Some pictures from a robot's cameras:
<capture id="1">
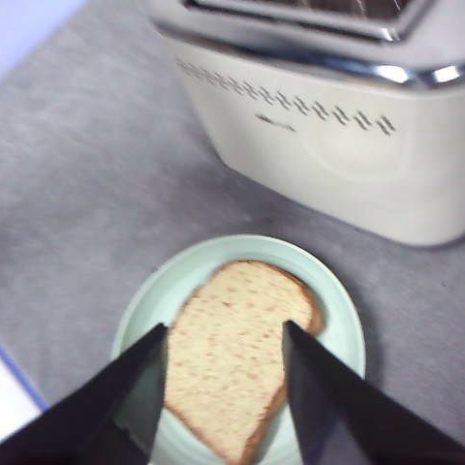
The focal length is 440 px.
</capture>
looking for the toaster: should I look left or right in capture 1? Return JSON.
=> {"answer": "right"}
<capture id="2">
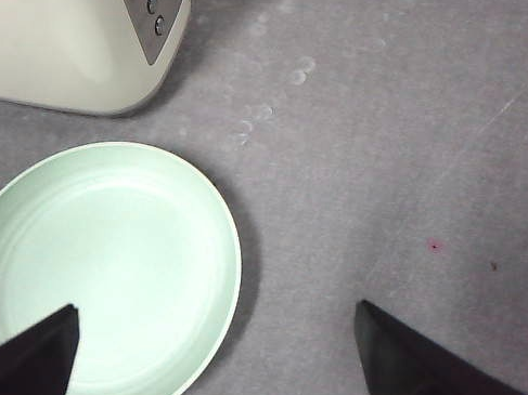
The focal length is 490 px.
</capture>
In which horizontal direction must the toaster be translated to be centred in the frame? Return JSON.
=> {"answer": "right"}
